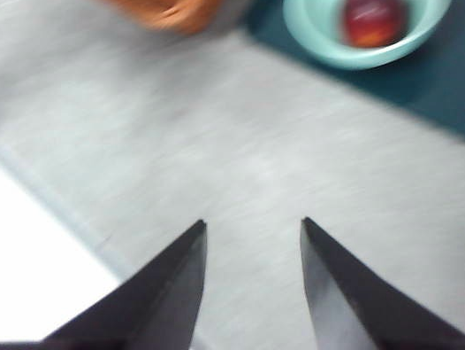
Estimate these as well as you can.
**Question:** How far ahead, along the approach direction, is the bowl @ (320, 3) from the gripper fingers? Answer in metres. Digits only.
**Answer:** 0.286

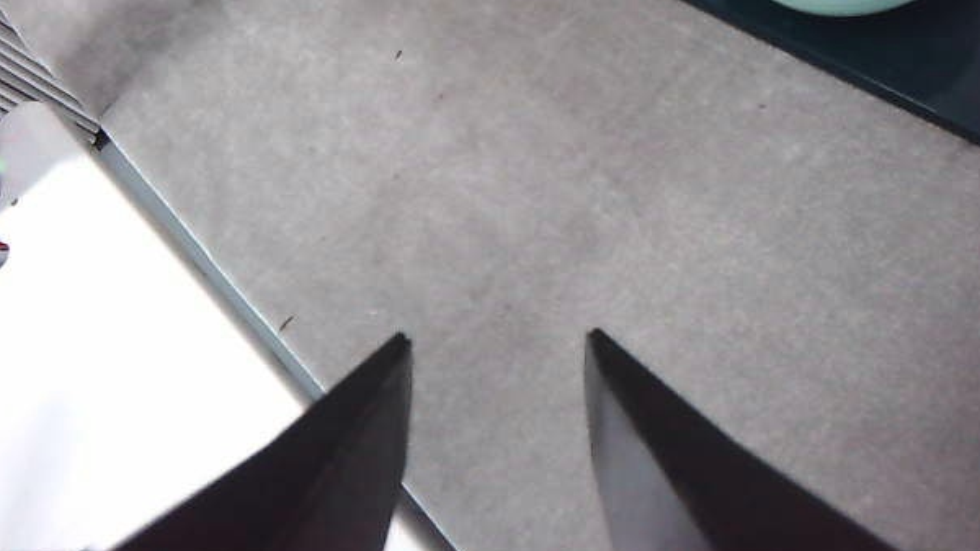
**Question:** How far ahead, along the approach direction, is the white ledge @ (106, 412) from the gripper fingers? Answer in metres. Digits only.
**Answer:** 0.213

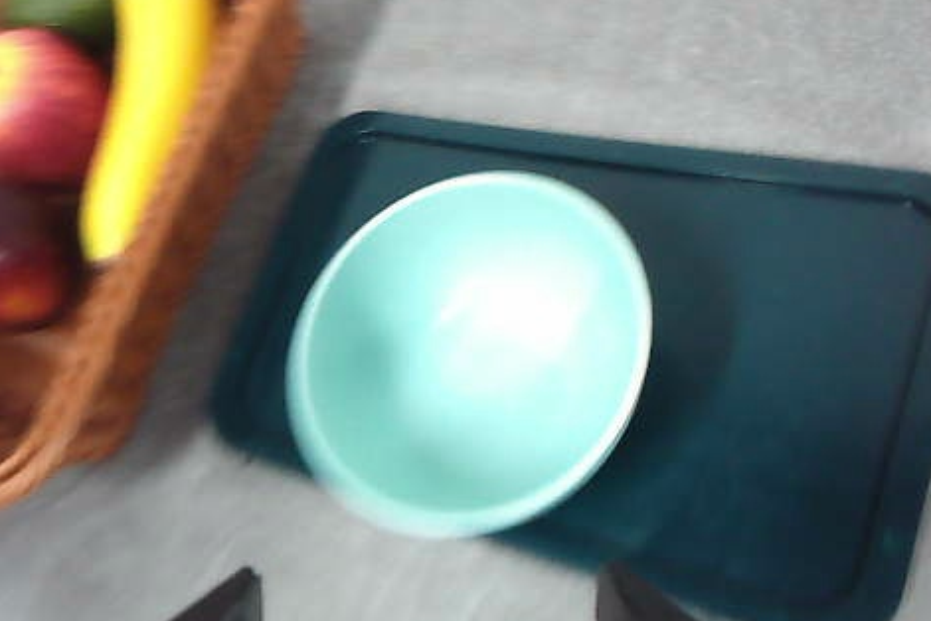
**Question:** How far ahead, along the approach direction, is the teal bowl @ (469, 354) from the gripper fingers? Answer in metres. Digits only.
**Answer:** 0.220

